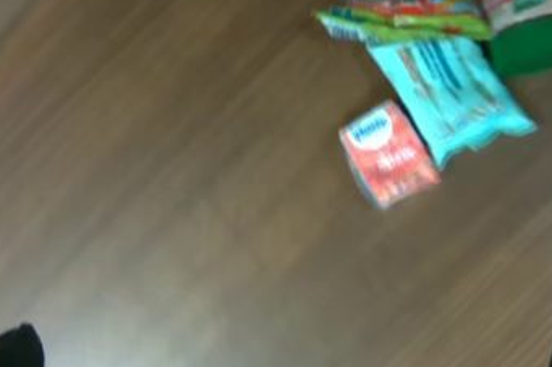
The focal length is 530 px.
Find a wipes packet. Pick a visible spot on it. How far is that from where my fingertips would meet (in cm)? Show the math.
Where the fingertips would meet: pixel (293, 355), depth ≈ 9.5 cm
Wipes packet: pixel (458, 102), depth ≈ 41.4 cm
Forward = object depth − fingertip depth = 41.4 − 9.5 = 31.9 cm
Right of the fingertips ≈ 13.0 cm
Down from the fingertips ≈ -8.3 cm
Straight-line distance = √(forward² + right² + down²) = √(31.9² + 13.0² + (-8.3)²) = 35.4 cm
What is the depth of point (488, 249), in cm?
42.1
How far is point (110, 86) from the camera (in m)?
0.51
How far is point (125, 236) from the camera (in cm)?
49.2
